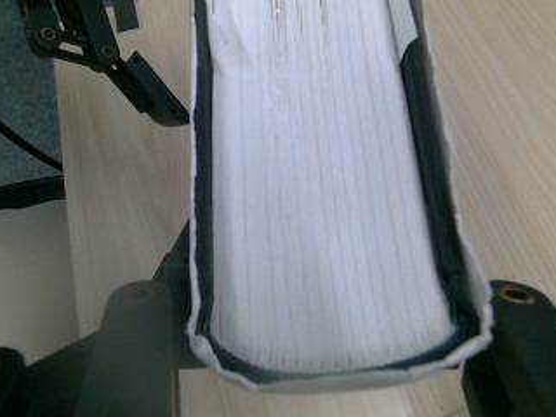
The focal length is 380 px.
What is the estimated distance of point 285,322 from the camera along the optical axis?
74 millimetres

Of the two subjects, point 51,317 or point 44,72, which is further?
point 44,72

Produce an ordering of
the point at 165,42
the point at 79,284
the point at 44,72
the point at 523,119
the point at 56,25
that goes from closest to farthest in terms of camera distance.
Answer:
the point at 56,25 → the point at 79,284 → the point at 523,119 → the point at 165,42 → the point at 44,72

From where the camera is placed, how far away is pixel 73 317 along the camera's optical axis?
35.8cm

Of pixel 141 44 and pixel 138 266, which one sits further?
pixel 141 44

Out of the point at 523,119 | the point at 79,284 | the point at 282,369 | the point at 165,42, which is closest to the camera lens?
the point at 282,369

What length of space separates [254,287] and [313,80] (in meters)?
0.049

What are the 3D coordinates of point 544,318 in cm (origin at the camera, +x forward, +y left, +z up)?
(6.8, -4.7, -2.0)

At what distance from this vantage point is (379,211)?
0.080 m

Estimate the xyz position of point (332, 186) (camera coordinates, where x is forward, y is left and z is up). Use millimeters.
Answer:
(82, -12, 5)

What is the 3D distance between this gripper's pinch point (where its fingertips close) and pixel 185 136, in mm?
217

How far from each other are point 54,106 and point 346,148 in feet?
4.163

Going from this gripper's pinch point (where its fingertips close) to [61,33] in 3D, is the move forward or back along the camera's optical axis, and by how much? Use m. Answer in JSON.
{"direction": "forward", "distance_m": 0.038}

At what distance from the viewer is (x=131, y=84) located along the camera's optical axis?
169mm

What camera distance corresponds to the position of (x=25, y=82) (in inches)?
45.39

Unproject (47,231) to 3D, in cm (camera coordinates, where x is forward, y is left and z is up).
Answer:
(37.5, 23.3, -2.4)

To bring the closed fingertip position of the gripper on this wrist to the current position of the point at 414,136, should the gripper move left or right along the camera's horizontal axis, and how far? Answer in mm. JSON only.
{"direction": "right", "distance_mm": 25}

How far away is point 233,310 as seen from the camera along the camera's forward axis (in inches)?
2.95

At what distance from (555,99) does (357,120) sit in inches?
12.48

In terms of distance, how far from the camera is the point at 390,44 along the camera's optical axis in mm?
91

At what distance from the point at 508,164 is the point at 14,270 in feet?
1.435

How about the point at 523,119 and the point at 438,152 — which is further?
the point at 523,119

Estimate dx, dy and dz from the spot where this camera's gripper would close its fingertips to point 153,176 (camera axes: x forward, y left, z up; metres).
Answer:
(0.178, 0.102, 0.031)

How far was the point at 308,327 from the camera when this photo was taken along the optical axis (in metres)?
0.074

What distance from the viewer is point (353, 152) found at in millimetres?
84

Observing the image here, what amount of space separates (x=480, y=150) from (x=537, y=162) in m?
0.043
